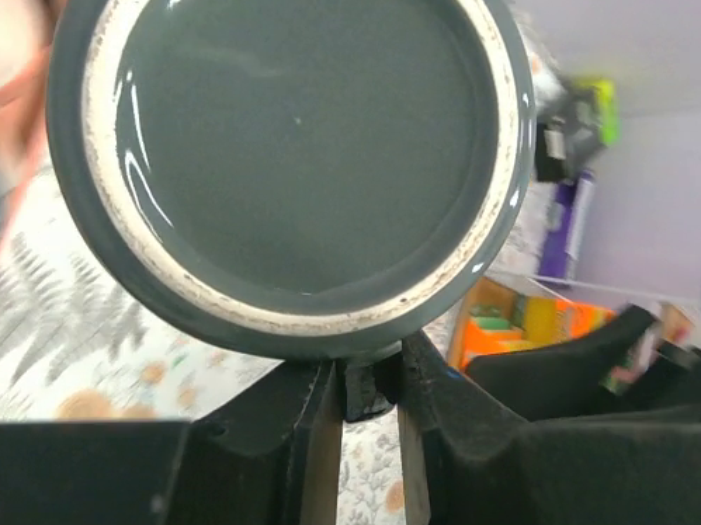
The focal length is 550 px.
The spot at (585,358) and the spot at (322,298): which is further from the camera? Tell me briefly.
the spot at (585,358)

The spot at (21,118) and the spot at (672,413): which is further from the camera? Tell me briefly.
the spot at (21,118)

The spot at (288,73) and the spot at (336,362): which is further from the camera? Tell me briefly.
the spot at (336,362)

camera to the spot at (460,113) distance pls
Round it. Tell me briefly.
Approximately 9 cm.

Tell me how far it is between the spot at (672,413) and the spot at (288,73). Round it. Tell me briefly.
Close to 24 cm.

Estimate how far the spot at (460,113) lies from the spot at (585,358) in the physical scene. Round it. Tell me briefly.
26 cm

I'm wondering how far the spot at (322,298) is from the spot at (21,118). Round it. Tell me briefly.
They're about 33 cm apart.

